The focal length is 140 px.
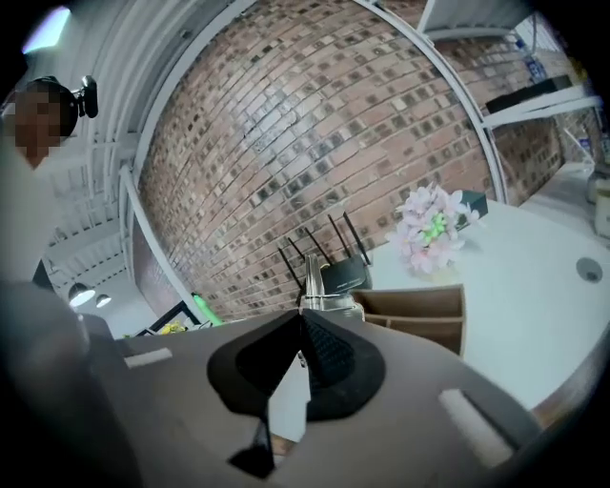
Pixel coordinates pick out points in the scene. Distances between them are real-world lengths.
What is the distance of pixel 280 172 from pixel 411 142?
51.6cm

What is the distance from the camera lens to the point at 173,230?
0.972m

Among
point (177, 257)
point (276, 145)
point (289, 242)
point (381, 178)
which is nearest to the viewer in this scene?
point (381, 178)

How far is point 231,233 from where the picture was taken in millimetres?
771

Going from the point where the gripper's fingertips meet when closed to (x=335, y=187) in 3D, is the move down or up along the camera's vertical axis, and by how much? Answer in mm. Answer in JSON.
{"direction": "up", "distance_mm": 259}

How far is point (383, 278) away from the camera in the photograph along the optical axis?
384 mm

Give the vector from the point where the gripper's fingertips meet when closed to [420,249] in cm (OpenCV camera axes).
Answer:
(23.5, -3.6, 12.7)

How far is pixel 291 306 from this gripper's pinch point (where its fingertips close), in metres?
0.822

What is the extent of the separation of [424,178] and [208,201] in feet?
3.457

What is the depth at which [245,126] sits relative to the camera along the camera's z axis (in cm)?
52.3

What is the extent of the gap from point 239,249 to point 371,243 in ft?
2.268

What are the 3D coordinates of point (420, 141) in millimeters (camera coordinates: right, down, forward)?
(416, -352, 364)

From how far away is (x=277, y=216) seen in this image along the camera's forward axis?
0.647 m

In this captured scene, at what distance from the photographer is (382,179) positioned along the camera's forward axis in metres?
0.463

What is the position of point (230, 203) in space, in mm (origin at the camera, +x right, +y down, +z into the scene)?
(-385, -196, 697)

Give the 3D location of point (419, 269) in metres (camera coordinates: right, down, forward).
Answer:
(0.233, 0.057, 0.240)

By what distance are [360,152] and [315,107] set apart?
0.245m

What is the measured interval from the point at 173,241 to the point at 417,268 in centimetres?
160.0

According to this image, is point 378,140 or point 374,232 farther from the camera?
point 374,232

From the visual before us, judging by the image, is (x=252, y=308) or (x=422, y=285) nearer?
(x=422, y=285)

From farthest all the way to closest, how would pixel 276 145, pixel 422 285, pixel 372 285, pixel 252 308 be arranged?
pixel 252 308 > pixel 276 145 > pixel 372 285 > pixel 422 285

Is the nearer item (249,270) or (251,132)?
(251,132)

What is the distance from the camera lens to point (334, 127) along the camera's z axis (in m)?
0.443

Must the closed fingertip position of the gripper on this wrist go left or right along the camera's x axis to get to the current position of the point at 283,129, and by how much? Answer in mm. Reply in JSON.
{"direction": "left", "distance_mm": 73}

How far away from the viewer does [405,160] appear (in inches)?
16.16

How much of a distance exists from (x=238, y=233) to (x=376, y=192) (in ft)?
2.286

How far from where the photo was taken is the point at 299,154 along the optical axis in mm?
519
